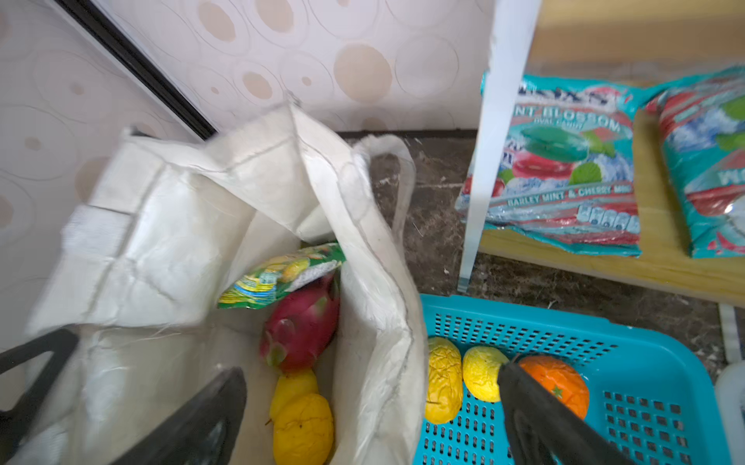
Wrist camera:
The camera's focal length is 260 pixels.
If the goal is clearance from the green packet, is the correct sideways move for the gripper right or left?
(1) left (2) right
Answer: 2
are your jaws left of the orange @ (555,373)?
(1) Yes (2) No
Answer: 1
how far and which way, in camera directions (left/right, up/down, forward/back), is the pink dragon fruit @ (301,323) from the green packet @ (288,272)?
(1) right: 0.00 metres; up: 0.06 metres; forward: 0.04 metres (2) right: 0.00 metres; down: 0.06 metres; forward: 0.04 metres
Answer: 2
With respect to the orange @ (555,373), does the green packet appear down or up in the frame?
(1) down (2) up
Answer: 2
